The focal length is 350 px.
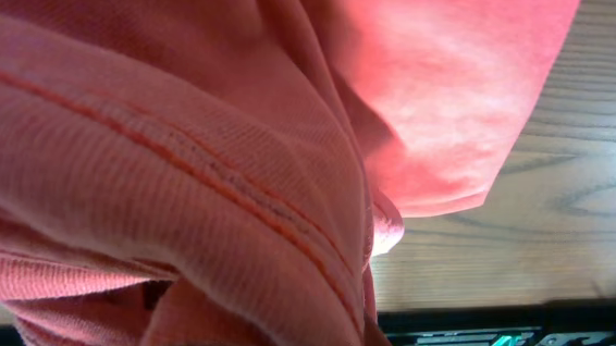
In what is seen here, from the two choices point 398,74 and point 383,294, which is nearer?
point 398,74

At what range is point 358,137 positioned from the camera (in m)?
0.178

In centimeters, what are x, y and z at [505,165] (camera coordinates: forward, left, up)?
(22.7, -12.8, 0.5)

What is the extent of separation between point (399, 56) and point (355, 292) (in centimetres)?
11.3

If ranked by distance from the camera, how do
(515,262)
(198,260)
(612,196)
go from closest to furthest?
1. (198,260)
2. (612,196)
3. (515,262)

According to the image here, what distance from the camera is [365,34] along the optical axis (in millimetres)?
147

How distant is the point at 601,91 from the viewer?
19.4 cm

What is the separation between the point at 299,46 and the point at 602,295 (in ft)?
1.392

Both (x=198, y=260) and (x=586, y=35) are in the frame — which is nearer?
(x=198, y=260)

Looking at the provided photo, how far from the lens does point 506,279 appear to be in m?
0.323

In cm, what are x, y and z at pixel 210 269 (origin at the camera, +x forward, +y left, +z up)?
(6.4, 1.8, -1.7)

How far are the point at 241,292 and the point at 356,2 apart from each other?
0.119 meters

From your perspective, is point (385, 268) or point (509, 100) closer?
point (509, 100)

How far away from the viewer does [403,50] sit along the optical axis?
153 millimetres

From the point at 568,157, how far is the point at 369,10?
0.576 feet

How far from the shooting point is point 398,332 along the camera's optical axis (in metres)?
0.353

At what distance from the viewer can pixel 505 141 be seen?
18.9 cm

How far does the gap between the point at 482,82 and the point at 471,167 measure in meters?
0.056

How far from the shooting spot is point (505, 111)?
17.4cm

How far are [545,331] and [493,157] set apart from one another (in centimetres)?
27.1

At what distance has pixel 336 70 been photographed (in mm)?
156

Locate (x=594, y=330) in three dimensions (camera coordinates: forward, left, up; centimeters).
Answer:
(35.0, -29.2, -16.0)

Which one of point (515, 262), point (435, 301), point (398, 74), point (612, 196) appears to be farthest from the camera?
point (435, 301)
